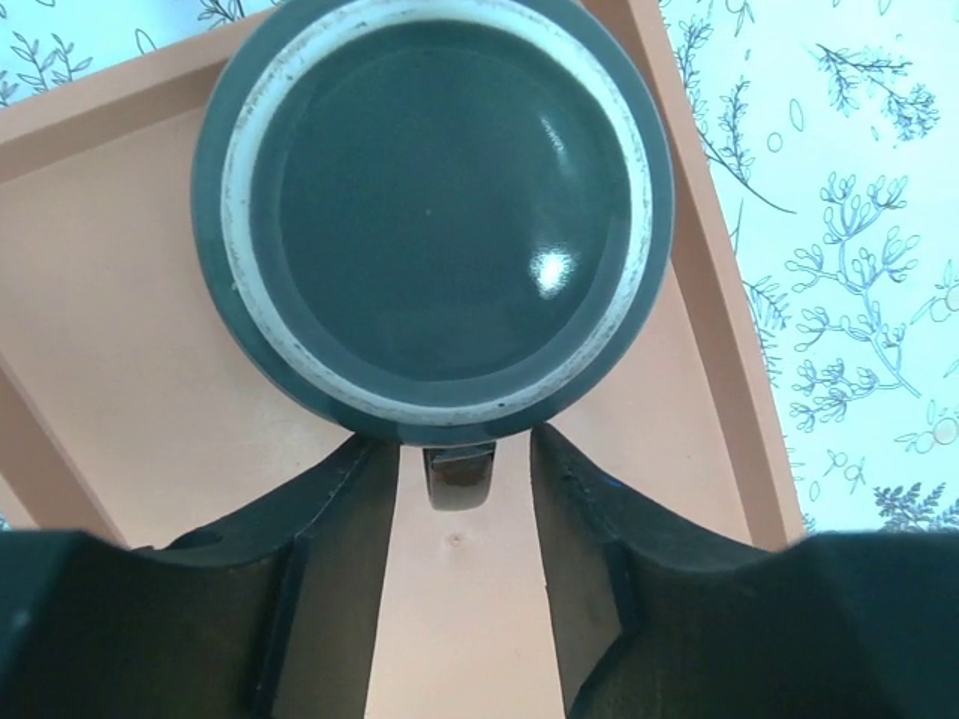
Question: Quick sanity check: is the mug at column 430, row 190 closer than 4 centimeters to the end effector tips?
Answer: Nope

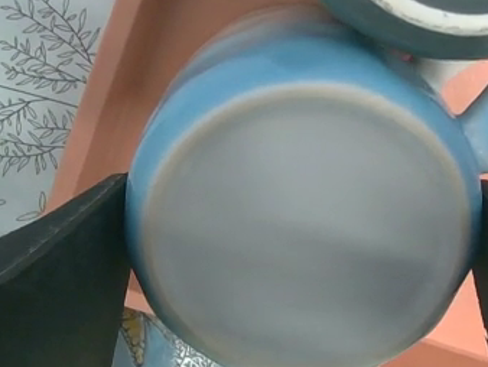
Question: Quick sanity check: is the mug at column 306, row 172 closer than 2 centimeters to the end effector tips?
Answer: Nope

